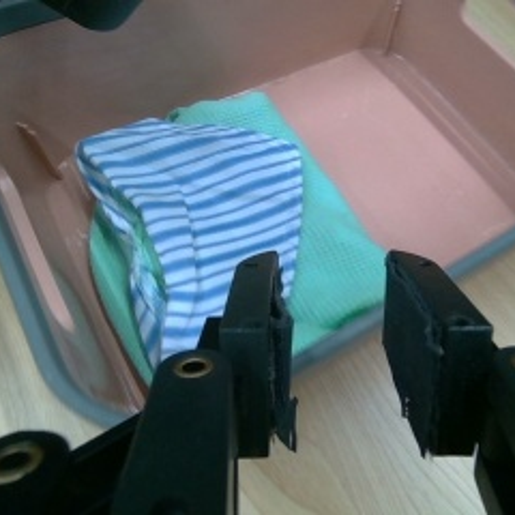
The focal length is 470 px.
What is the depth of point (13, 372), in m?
0.214
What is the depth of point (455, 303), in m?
0.078
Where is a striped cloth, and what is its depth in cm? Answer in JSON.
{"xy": [194, 185], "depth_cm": 23.2}
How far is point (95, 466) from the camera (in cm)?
6.1
